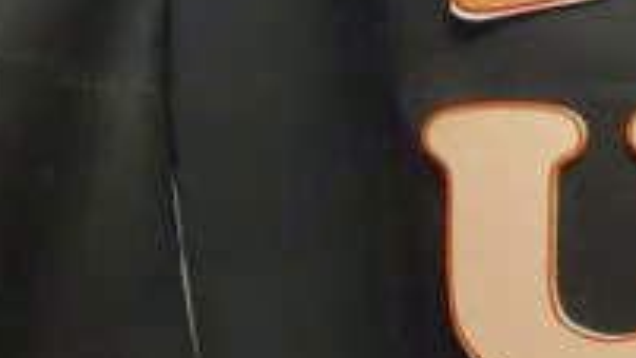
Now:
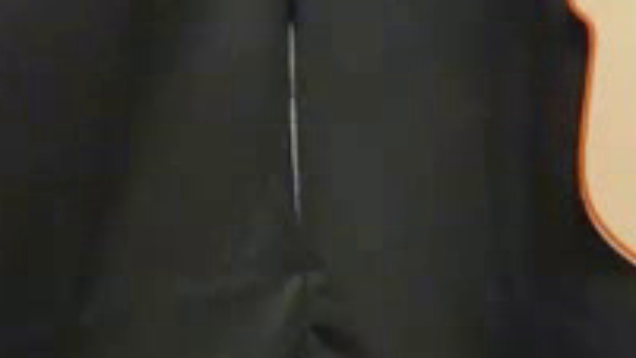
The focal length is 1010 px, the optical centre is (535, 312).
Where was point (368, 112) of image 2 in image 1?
[252, 257]
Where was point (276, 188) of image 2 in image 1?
[175, 335]
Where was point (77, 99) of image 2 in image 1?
out of view
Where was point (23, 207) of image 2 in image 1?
out of view
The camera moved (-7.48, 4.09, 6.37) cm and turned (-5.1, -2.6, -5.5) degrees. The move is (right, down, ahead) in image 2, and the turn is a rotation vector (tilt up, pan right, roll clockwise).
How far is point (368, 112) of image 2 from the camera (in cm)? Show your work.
Same point in image 1: (252, 257)
Lens distortion: too large to triangulate
Estimated depth: about 97.4 cm
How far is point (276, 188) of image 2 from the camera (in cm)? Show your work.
Same point in image 1: (175, 335)
Lens distortion: too large to triangulate
Estimated depth: about 98.2 cm
